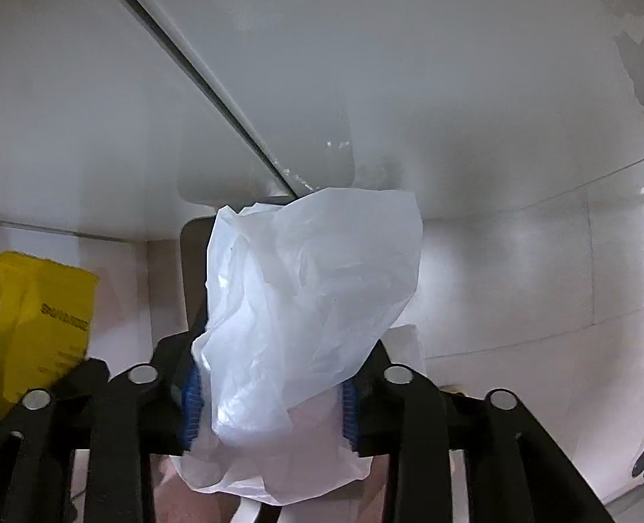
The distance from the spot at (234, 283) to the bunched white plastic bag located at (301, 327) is 2 centimetres.
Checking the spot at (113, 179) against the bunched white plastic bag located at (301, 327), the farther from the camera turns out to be the spot at (113, 179).
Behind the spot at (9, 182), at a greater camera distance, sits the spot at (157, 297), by 55 centimetres.
